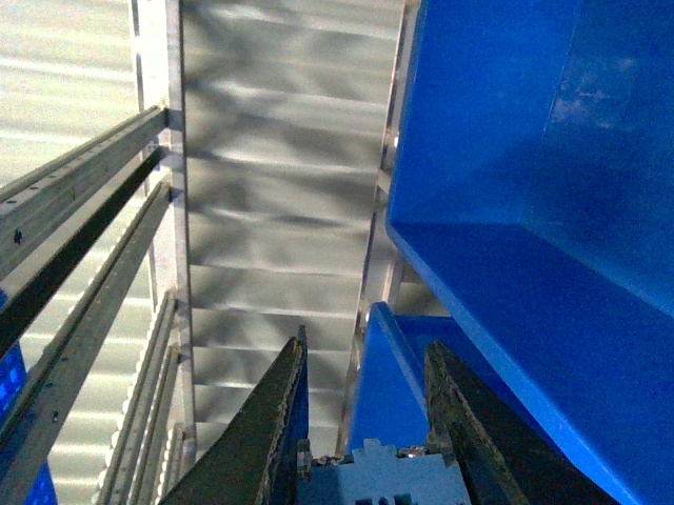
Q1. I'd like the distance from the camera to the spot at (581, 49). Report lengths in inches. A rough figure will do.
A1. 16 inches

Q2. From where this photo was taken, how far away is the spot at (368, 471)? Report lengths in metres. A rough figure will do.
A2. 0.08 metres

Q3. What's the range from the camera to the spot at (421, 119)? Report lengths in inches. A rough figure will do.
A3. 18 inches

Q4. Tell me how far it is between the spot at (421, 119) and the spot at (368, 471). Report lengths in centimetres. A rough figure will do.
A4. 43 centimetres

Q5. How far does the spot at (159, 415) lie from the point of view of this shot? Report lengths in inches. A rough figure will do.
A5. 34 inches

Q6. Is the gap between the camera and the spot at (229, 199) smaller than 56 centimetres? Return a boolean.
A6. false

